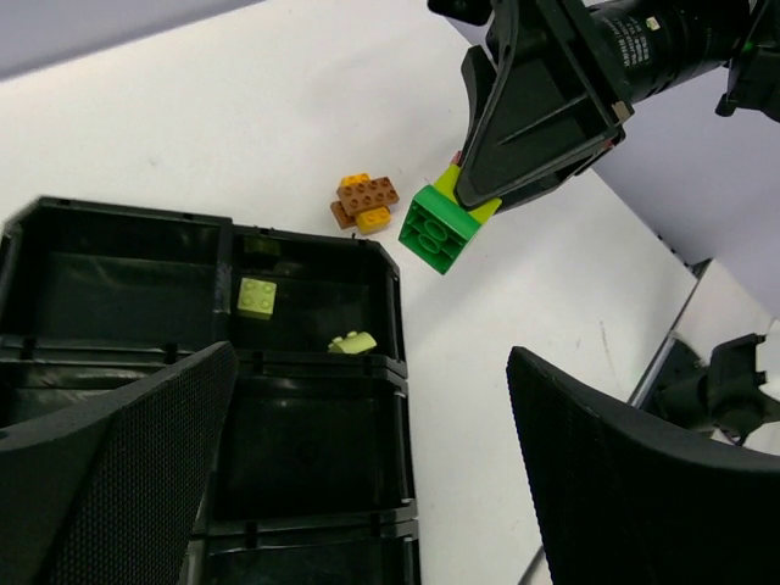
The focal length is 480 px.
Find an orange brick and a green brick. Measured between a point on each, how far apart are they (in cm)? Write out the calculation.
Orange brick: pixel (374, 219), depth: about 52.0 cm
Green brick: pixel (436, 230), depth: about 22.7 cm
Difference across the image: about 6.4 cm
Depth difference = 52.0 - 22.7 = 29.3 cm
Distance = sqrt(difference across the image^2 + depth difference^2) = sqrt(6.4^2 + 29.3^2) = 30.0 cm
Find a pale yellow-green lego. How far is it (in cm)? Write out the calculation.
Position in the image: (256, 293)
Edges: (253, 317), (259, 280)
Size in the image = sqrt((259 - 253)^2 + (317 - 280)^2) = 37 px
Actual size: about 3.5 cm
Distance from the camera = focal length * actual size / size in the image = 480 * 3.5 / 37 = 45.4 cm
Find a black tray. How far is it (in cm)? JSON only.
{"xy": [343, 555], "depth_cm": 40.1}
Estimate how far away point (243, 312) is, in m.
0.445
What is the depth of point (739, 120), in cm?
60.6
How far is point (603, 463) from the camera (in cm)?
8.2
